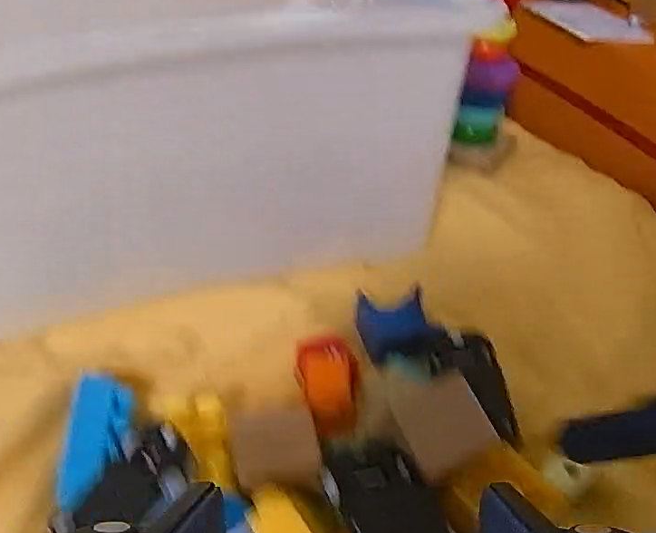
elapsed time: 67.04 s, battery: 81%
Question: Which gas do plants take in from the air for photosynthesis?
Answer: Carbon dioxide

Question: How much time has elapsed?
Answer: 67.04 seconds

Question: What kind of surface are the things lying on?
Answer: They are on a yellow, slightly wrinkled cloth.

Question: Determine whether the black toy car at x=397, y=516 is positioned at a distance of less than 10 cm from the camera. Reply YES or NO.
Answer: NO

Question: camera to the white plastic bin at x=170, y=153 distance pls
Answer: 27.2 cm

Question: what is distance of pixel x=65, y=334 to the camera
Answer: 29.8 cm

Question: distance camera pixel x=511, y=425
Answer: 25.6 cm

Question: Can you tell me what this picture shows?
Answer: It's a slightly blurry view of colourful toys and brown blocks gathered on a yellow cloth, with a big white bin behind them and parts of a dark gripper at the edge.

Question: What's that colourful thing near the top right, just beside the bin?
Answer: It looks like a stack of coloured rings, like a child's stacking toy.

